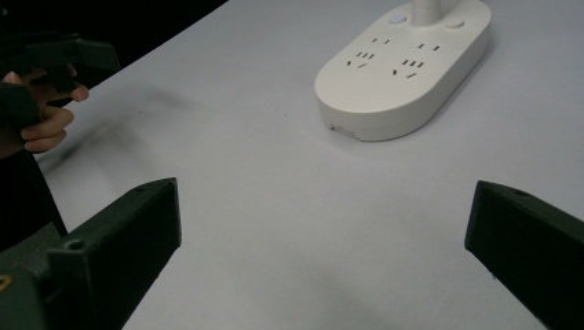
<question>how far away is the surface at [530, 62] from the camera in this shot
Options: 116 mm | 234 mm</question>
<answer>234 mm</answer>
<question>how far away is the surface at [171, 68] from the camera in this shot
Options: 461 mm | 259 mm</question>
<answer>461 mm</answer>
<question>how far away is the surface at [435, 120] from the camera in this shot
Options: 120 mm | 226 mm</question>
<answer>226 mm</answer>
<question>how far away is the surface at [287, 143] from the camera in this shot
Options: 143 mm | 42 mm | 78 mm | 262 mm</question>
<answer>262 mm</answer>
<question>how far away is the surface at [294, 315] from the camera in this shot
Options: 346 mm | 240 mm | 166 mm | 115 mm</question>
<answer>166 mm</answer>
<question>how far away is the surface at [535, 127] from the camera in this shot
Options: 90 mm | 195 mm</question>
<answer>195 mm</answer>
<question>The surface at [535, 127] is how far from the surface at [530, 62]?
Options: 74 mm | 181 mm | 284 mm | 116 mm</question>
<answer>74 mm</answer>
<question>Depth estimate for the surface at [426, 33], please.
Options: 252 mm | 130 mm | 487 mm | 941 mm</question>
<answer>252 mm</answer>
